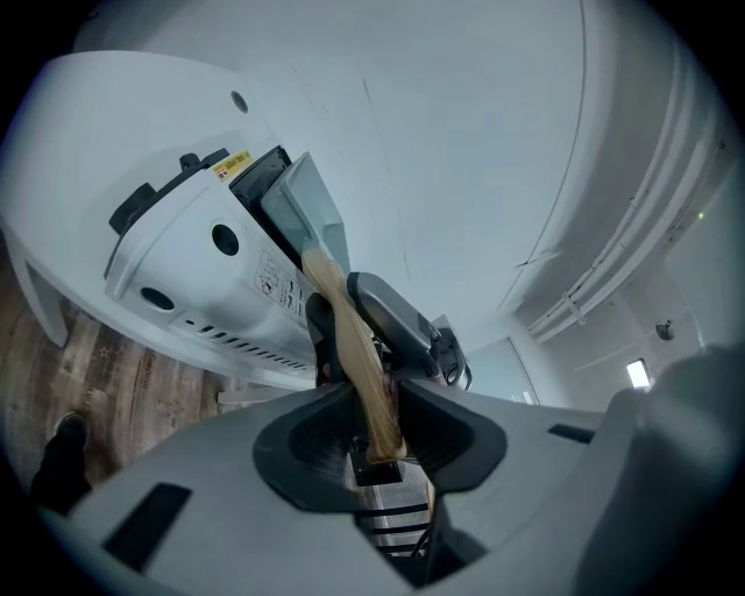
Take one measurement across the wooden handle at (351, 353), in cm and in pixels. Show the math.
Physical size ≈ 2.1 cm
Endpoints: (339, 358), (373, 346)
Apparent size = √((373 - 339)² + (358 - 346)²) = 36 px
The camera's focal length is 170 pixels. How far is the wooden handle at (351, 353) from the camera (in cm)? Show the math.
Distance from the camera = focal length · physical size / apparent size = 170 · 2.1 / 36 = 9.9 cm
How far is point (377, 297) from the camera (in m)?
0.12
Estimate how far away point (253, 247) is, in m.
0.12
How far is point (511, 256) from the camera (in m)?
1.09
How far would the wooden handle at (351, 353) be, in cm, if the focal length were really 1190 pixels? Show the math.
Distance from the camera = focal length · physical size / apparent size = 1190 · 2.1 / 36 = 69.4 cm
